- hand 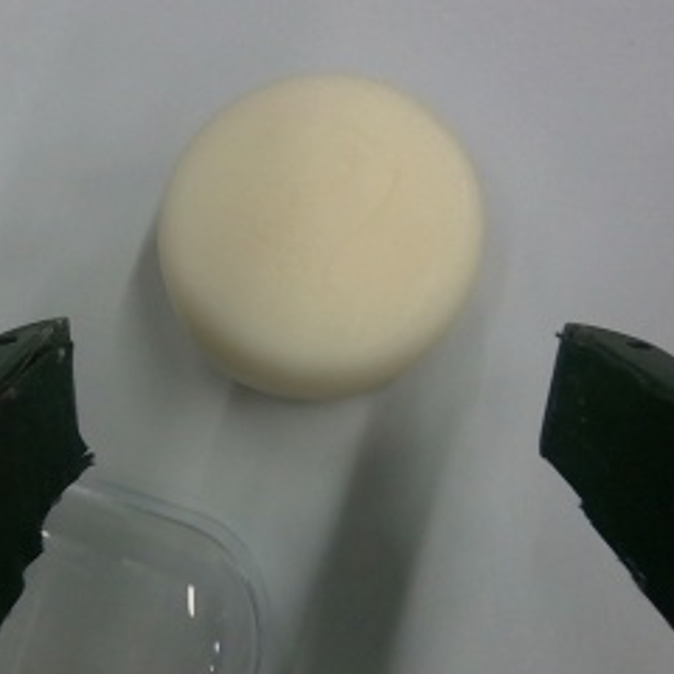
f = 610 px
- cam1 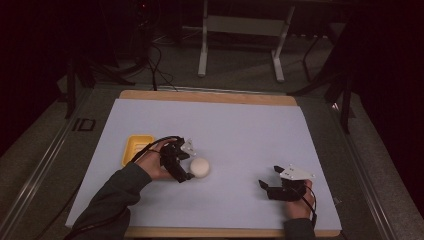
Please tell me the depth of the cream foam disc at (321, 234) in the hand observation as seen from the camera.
4.5 in.
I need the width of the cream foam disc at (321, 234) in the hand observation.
2.5 in.
